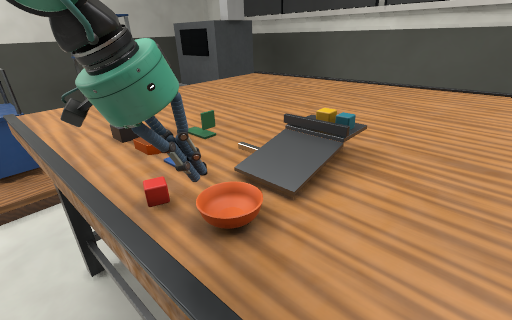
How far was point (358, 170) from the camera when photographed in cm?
61.6

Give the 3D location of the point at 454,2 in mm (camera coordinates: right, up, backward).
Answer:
(1895, 1504, -2659)

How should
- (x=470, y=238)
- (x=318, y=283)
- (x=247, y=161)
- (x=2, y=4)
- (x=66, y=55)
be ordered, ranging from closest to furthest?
(x=318, y=283), (x=470, y=238), (x=247, y=161), (x=2, y=4), (x=66, y=55)

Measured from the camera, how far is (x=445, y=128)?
0.844 m

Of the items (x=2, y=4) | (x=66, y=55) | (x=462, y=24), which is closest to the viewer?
(x=462, y=24)

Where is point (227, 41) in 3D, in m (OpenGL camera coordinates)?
(-0.309, 1.286, -3.023)

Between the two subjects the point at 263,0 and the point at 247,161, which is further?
the point at 263,0

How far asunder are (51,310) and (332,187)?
57.62 inches

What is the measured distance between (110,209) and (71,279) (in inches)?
51.20

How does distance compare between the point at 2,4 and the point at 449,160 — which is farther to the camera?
the point at 2,4

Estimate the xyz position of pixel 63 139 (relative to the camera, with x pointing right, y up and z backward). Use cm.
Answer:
(-60.2, 6.4, -87.0)

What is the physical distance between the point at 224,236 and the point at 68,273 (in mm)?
1497

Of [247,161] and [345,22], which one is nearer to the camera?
[247,161]

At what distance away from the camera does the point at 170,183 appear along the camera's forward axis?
1.939 feet

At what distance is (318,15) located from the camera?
3.609 metres

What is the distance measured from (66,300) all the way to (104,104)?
146.3 centimetres

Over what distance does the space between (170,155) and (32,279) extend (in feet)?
5.298

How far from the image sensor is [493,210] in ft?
1.539

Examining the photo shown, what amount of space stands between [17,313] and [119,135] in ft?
3.729

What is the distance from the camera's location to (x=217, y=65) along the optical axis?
3015 mm

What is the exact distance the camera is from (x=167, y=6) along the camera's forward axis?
4514 mm

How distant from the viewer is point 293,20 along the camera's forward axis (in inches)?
155.87

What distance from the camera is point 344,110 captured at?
1065mm
